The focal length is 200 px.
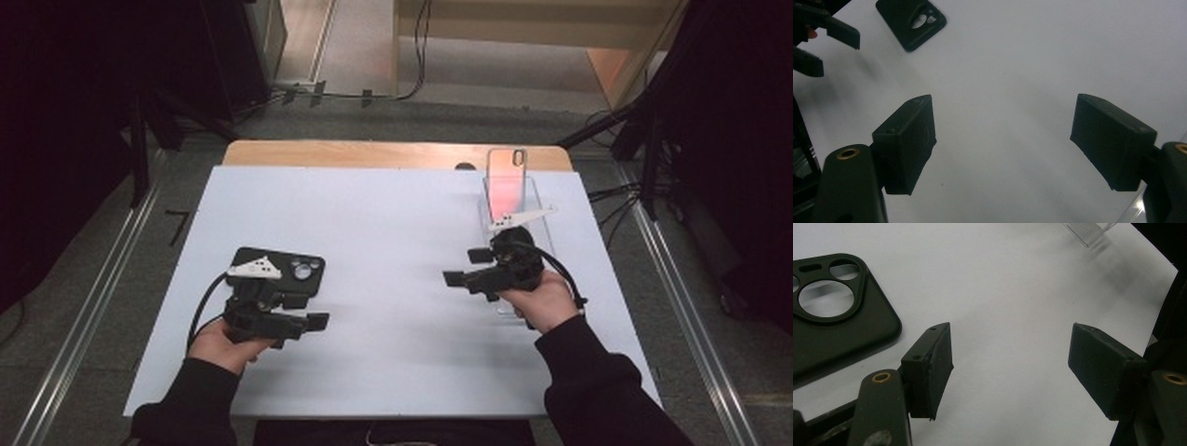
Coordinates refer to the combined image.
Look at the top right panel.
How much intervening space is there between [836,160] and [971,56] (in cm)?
21.7

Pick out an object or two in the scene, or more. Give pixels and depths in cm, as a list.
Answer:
- black phone case [911,21]: 31.4 cm

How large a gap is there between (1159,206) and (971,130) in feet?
0.56

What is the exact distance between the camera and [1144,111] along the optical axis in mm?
175

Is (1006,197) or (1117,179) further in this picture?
(1006,197)

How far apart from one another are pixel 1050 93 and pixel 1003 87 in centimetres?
5.2

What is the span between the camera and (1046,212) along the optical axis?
16.6 cm

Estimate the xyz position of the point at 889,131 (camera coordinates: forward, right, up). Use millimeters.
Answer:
(68, -34, -7)

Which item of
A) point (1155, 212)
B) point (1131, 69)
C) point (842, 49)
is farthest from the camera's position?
point (842, 49)

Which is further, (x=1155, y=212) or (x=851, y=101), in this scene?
(x=851, y=101)

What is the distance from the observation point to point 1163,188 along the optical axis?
61 millimetres

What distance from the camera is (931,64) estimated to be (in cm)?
27.7

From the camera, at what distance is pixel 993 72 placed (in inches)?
9.47

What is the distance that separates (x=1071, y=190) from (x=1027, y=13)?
0.22 m

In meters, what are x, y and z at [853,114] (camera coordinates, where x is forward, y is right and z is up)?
(0.283, -0.193, -0.005)

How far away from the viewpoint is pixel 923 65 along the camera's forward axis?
0.921 feet

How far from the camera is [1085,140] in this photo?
0.09 meters

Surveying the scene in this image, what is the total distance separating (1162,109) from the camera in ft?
0.56
